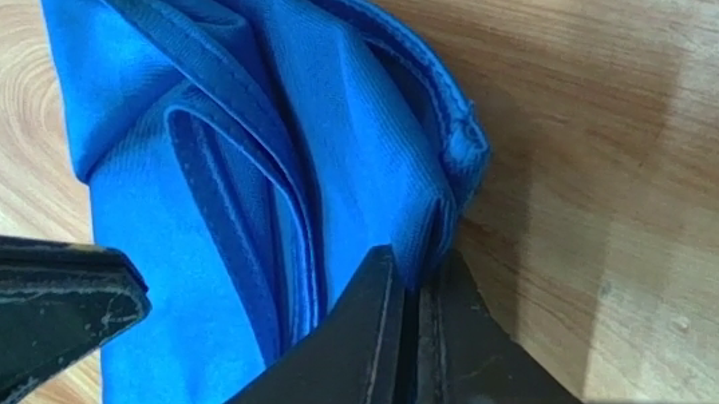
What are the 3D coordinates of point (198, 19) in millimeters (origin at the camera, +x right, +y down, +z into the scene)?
(-33, -38, 182)

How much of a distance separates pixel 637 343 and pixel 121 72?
5.00 inches

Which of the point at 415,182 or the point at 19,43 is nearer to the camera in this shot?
the point at 415,182

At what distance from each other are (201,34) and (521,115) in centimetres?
6.9

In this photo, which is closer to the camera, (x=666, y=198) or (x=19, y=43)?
(x=666, y=198)

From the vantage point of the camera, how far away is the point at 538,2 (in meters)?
0.140

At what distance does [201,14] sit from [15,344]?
0.250ft

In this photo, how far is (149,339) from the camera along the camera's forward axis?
0.238 m

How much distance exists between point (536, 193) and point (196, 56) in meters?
0.074

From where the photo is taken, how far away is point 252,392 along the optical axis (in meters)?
0.088

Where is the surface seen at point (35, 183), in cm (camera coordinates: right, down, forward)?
(-11.5, -0.7, 31.6)

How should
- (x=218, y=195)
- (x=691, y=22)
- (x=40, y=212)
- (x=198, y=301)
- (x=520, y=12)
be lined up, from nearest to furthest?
(x=691, y=22) < (x=520, y=12) < (x=218, y=195) < (x=198, y=301) < (x=40, y=212)

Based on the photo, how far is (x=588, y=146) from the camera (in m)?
0.142

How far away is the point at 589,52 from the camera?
0.136 m

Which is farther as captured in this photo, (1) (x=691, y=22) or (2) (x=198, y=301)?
(2) (x=198, y=301)

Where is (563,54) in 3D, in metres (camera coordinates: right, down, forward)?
(0.034, -0.024, 0.140)

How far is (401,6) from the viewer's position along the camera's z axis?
162 millimetres

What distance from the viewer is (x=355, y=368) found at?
0.093m

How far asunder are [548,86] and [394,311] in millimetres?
53

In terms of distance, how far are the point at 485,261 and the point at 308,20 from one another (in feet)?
0.191

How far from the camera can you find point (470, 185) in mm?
155

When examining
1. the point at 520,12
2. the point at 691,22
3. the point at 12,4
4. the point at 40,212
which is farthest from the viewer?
the point at 40,212

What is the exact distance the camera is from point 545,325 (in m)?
0.162
